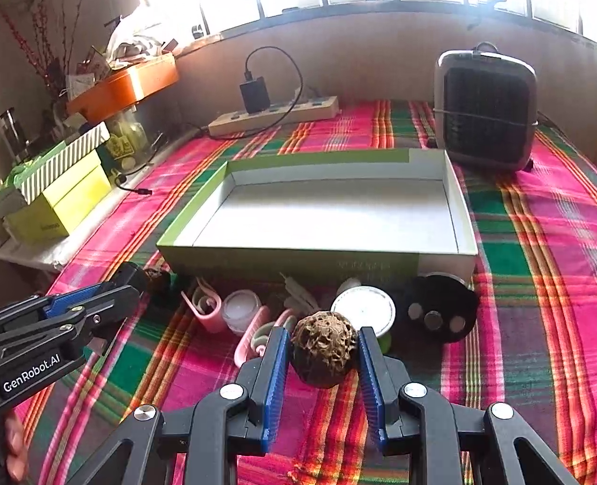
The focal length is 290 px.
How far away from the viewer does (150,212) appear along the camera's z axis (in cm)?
36.3

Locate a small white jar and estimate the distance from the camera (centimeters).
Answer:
[241, 312], 18.3 centimeters

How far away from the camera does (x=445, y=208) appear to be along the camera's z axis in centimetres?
23.9

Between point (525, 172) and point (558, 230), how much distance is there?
10.9cm

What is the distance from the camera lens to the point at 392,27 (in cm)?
43.1

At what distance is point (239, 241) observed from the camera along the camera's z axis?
26.3 cm

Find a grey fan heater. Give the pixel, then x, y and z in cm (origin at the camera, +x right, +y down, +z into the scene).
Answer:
(485, 105), at (18.9, -14.6, 23.3)

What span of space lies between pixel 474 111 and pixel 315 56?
1.299ft

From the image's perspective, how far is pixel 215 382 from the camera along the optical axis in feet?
0.541

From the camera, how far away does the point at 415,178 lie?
27.8 cm

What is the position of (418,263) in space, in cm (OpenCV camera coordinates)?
(7.3, 1.2, 16.7)

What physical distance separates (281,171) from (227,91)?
0.420 m

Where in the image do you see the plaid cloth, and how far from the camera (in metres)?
(559, 323), 0.132 metres

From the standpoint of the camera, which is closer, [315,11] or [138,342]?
[138,342]

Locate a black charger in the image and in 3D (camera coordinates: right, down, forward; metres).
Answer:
(255, 95), at (-0.087, -0.284, 0.510)

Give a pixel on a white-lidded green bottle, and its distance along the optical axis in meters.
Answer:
[364, 312], 0.147 meters

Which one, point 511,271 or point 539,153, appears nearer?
point 511,271

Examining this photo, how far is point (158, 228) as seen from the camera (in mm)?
326

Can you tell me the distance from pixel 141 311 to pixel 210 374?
10.3 cm

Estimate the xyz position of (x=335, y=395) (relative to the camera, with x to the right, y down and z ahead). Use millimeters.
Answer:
(20, 84, 145)

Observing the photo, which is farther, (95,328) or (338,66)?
(338,66)

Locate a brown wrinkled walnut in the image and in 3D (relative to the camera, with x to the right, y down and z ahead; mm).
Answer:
(324, 347), at (9, 38, 100)

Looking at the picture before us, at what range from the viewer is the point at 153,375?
0.176 metres
